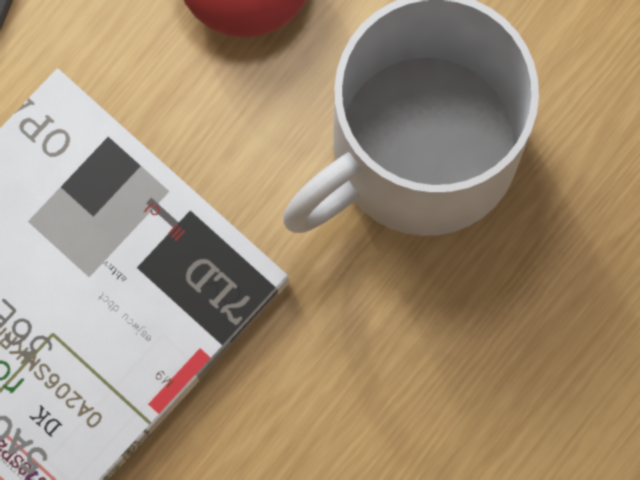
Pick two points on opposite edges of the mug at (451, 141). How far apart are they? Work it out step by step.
Actual span ≈ 8.4 cm
Endpoints: (334, 98), (517, 165)
Span in pixels = √((517 − 334)² + (165 − 98)²) = 195 px
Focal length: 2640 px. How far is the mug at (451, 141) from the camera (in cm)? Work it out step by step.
Distance = focal length × actual span ÷ span in pixels = 2640 × 8.4 ÷ 195 = 113.7 cm
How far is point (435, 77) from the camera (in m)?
1.19
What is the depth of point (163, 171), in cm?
117.1
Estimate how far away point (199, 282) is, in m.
1.16
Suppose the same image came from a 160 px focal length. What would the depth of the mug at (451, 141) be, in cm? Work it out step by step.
Distance = focal length × actual span ÷ span in pixels = 160 × 8.4 ÷ 195 = 6.9 cm
